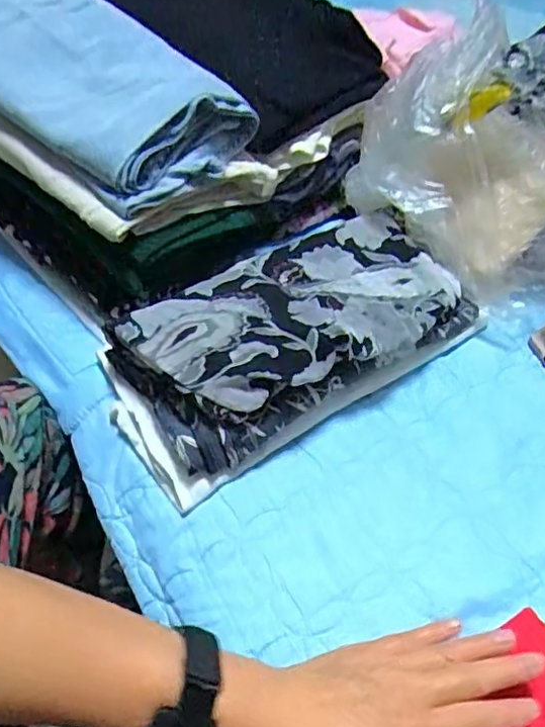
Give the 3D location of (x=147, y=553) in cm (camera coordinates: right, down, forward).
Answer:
(-10.6, 16.1, 50.6)

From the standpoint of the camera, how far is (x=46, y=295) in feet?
2.211

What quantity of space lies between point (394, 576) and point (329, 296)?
0.246 metres

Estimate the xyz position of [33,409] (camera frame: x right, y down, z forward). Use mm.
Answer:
(-229, 44, 586)

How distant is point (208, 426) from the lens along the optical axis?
1.605 feet

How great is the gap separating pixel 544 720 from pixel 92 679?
29.6 centimetres

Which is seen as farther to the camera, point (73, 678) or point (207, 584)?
point (207, 584)

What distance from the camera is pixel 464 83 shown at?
1.859 ft

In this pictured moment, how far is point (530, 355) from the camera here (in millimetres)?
631

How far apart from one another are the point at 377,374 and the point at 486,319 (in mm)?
146

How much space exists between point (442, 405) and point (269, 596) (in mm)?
250

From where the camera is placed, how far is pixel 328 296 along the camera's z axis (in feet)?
1.804

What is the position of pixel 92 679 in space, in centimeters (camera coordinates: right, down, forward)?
(-9.1, 15.9, 29.8)

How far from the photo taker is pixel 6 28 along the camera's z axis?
1.936ft

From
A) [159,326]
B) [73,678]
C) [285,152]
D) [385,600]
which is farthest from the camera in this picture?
[285,152]

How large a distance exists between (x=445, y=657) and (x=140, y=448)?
29.8 centimetres

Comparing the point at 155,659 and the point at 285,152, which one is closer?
the point at 155,659

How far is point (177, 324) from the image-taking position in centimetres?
51.7

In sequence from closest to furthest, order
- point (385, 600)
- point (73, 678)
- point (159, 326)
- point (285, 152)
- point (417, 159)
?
point (73, 678) → point (385, 600) → point (159, 326) → point (417, 159) → point (285, 152)

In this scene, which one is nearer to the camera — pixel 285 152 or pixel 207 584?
pixel 207 584

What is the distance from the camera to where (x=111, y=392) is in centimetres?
56.6

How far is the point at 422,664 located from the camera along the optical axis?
0.376 metres

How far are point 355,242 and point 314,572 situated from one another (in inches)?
13.09
